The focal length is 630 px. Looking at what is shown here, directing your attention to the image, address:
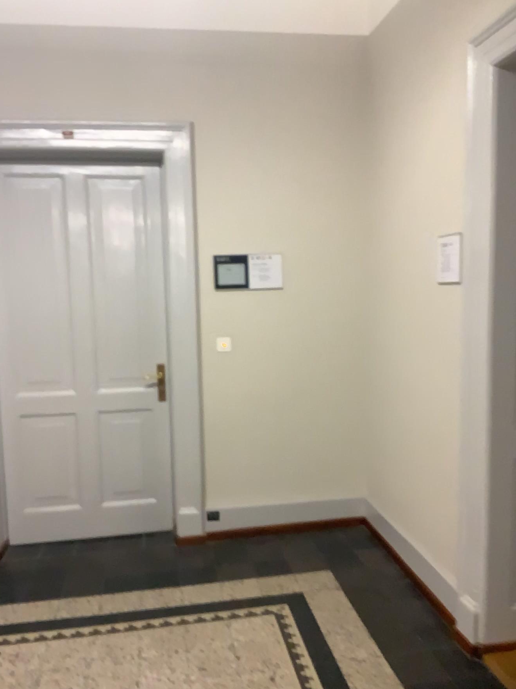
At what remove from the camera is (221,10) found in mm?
3451

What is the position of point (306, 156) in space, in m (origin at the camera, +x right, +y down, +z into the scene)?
(0.29, -1.13, 3.78)

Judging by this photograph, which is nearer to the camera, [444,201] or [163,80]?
[444,201]

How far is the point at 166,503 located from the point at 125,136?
2.23 metres

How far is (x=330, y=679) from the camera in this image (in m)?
2.46

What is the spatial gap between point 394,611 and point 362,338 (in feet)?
5.33

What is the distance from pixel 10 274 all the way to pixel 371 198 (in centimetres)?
221

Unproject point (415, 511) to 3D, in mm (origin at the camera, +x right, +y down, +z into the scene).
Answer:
(823, 875, 3297)

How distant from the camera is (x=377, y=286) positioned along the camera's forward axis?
379 cm

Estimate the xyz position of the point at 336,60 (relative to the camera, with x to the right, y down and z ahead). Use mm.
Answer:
(466, -1696, 3754)

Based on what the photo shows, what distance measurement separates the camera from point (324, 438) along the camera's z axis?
13.0 ft

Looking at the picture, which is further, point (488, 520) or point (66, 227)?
point (66, 227)

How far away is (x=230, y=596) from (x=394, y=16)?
3171 millimetres

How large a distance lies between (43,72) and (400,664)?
346 centimetres

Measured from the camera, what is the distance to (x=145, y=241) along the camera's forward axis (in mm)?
3854

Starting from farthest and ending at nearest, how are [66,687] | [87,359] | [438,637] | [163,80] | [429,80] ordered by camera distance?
[87,359], [163,80], [429,80], [438,637], [66,687]

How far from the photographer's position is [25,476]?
3.85 metres

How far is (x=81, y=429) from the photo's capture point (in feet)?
12.8

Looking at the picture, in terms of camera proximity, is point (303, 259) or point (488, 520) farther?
point (303, 259)

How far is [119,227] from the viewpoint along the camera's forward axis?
12.5 feet

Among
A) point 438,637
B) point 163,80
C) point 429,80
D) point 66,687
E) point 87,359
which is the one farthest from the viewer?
point 87,359

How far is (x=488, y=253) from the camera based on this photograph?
2.48 metres

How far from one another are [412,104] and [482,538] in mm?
2119
